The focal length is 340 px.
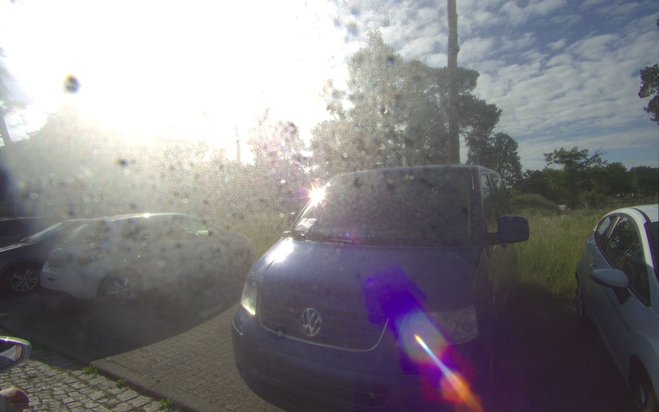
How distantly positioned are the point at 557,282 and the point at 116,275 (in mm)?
6869

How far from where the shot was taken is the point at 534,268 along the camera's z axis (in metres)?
5.94

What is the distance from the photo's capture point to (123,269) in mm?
5650

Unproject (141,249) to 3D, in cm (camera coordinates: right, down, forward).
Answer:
(-317, 60, 568)

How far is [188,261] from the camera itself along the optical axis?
6394mm

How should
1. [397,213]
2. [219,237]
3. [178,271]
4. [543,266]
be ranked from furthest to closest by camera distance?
[219,237], [178,271], [543,266], [397,213]

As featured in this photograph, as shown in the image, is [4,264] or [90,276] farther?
[4,264]

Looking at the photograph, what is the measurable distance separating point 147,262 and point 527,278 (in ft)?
20.8

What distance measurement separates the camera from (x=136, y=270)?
570 centimetres

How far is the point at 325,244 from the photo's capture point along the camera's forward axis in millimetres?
2640

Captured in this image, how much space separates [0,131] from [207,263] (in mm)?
38369

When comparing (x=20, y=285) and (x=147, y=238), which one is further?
(x=20, y=285)

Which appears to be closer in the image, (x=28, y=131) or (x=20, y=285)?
(x=20, y=285)

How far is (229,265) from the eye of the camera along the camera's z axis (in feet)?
23.9

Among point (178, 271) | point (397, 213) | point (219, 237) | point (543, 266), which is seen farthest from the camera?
point (219, 237)

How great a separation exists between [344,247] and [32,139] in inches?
970

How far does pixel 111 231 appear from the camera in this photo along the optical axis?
5.46m

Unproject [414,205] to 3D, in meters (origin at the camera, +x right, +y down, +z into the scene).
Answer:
(1.50, -0.11, 5.98)

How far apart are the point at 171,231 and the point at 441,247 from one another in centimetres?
543

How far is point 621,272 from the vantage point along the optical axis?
2.82 m

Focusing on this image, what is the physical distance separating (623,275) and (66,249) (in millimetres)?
6858

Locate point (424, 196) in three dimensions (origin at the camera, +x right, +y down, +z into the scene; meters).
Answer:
(1.53, -0.24, 5.48)

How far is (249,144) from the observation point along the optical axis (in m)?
64.3
